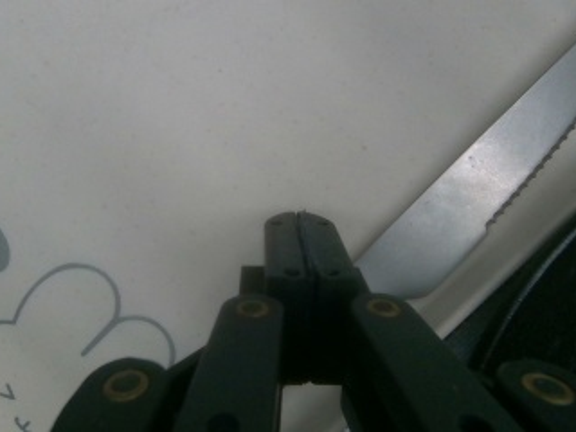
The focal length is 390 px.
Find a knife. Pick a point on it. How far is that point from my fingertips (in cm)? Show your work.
Where the fingertips would meet: pixel (291, 246), depth ≈ 11.2 cm
Knife: pixel (440, 229), depth ≈ 10.4 cm
Forward = object depth − fingertip depth = 10.4 − 11.2 = -0.8 cm
Right of the fingertips ≈ 3.9 cm
Down from the fingertips ≈ -0.5 cm
Straight-line distance = √(forward² + right² + down²) = √((-0.8)² + 3.9² + (-0.5)²) = 4.0 cm
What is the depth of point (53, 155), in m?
0.11
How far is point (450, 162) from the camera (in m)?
0.11
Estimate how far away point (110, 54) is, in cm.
10.9
